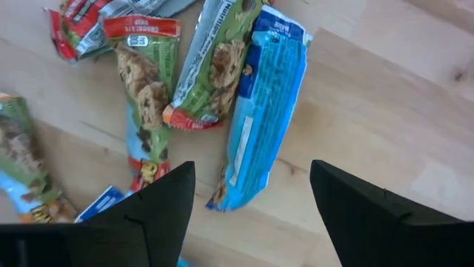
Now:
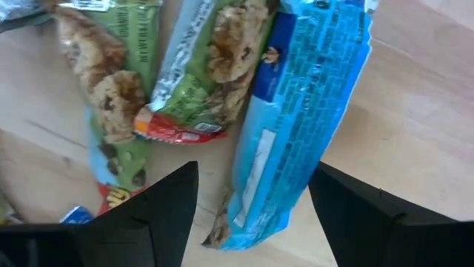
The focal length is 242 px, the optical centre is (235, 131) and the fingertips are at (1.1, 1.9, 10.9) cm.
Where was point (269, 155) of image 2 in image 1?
[250, 133]
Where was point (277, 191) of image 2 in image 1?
[257, 157]
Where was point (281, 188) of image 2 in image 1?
[259, 154]
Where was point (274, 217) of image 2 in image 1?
[256, 177]
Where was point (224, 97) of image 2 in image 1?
[220, 97]
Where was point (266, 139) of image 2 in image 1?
[247, 123]
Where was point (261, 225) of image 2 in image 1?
[247, 183]
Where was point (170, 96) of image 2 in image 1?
[185, 97]
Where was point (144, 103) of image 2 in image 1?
[167, 103]
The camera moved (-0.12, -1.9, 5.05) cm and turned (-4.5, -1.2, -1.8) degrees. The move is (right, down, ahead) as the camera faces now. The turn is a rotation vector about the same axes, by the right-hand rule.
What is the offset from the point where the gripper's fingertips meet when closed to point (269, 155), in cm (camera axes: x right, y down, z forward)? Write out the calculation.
In image 1: (250, 133)
Lens distortion: small
Without the rotation = (250, 133) rotated by (4.5, 1.2, 1.8) degrees = (255, 115)
Parallax in y = 115 − 155 = -40 px
Pixels from centre = 115 − 131 = -16 px
Depth = (focal length × move down − pixels from centre × move ahead) / parallax = (242 × (-1.9) − (-16) × 5.05) / (-40) = (-459.8 − (-80.8)) / (-40) = -379 / (-40) = 9.5 cm
Right of the camera = (x − centre x) × depth / focal length = (269 − 235) × 9.5 / 242 = 1.3 cm
Down from the camera = (y − centre y) × depth / focal length = (155 − 131) × 9.5 / 242 = 0.9 cm
From the fingertips = (right, down, depth) − fingertips = (1.3, 0.9, 9.5) − (1.1, 1.9, 10.9) = (0.2, -1.0, -1.4) cm
Between the fingers? maybe
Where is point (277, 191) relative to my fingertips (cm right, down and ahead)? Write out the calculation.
In image 1: (257, 157)
Lens distortion: small
Without the rotation = (257, 157) rotated by (4.5, 1.2, 1.8) degrees = (261, 139)
Parallax in y = 139 − 191 = -52 px
Pixels from centre = 139 − 131 = 8 px
Depth = (focal length × move down − pixels from centre × move ahead) / parallax = (242 × (-1.9) − 8 × 5.05) / (-52) = (-459.8 − 40.4) / (-52) = -500.2 / (-52) = 9.6 cm
Right of the camera = (x − centre x) × depth / focal length = (277 − 235) × 9.6 / 242 = 1.7 cm
Down from the camera = (y − centre y) × depth / focal length = (191 − 131) × 9.6 / 242 = 2.4 cm
From the fingertips = (right, down, depth) − fingertips = (1.7, 2.4, 9.6) − (1.1, 1.9, 10.9) = (0.6, 0.5, -1.3) cm
Between the fingers? yes
